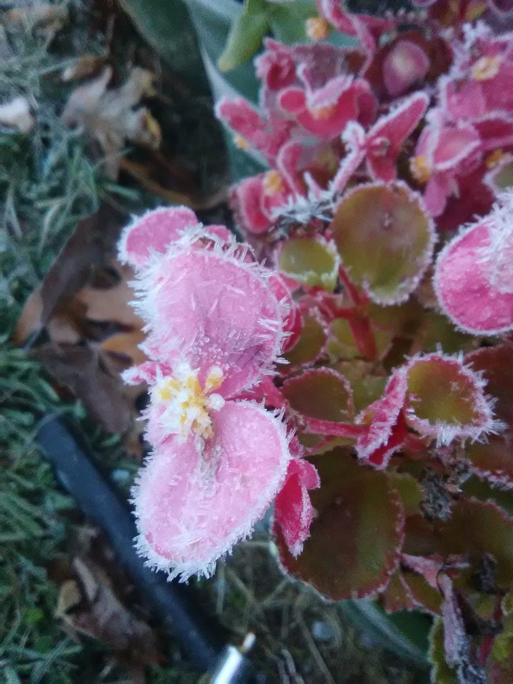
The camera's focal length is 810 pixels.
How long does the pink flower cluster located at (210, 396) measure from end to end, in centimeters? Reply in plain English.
About 4.2 centimetres.
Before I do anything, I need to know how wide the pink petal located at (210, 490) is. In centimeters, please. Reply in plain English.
1.4 centimetres wide.
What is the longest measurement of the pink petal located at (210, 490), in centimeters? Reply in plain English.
About 2.2 centimetres.
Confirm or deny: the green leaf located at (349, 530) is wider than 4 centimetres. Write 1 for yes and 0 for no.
0
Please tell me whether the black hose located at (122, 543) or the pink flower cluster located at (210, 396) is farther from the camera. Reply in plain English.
I think the black hose.
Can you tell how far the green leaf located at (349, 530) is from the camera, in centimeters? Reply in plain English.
Its depth is about 11.8 centimetres.
